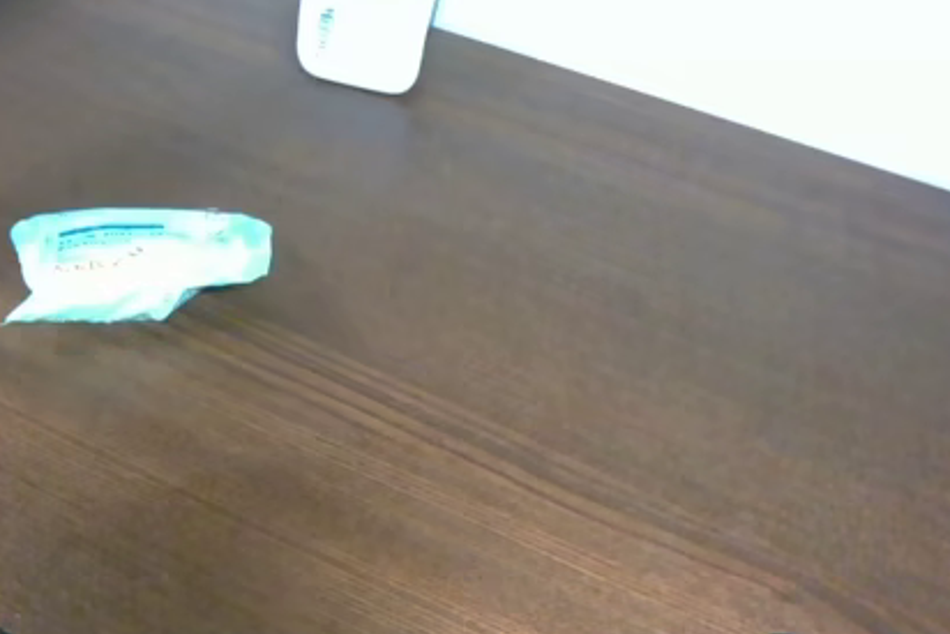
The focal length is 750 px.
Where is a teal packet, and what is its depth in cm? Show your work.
Position in the image: (116, 261)
Edges: (21, 265), (268, 265)
Size in pixels = 268 - 21 = 247 px
True size ≈ 11.4 cm
Depth = focal length * true size / size in pixels = 750 * 11.4 / 247 = 34.6 cm
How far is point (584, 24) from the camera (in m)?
0.598
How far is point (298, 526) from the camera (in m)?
0.312
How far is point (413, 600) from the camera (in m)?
0.297
